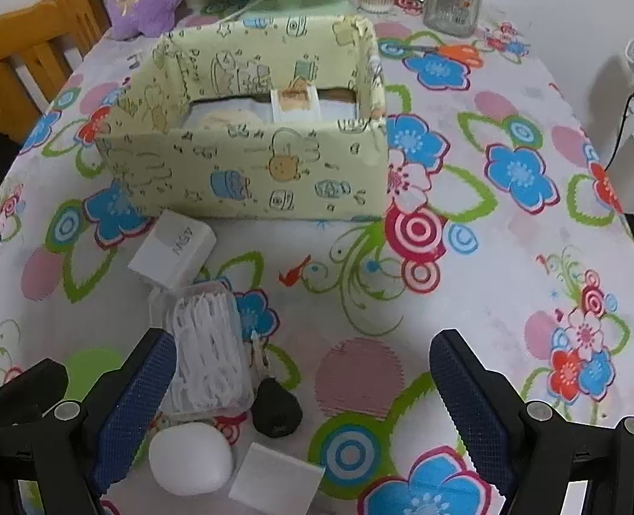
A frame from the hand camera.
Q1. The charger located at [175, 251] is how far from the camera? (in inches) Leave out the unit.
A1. 9.9

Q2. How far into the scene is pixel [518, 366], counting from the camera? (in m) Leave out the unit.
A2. 0.226

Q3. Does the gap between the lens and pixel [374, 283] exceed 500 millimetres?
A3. No

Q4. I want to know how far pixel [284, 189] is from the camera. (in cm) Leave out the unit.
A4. 24.8

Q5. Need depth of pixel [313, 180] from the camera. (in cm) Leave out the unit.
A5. 23.9

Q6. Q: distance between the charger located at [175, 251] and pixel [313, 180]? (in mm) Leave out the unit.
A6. 109

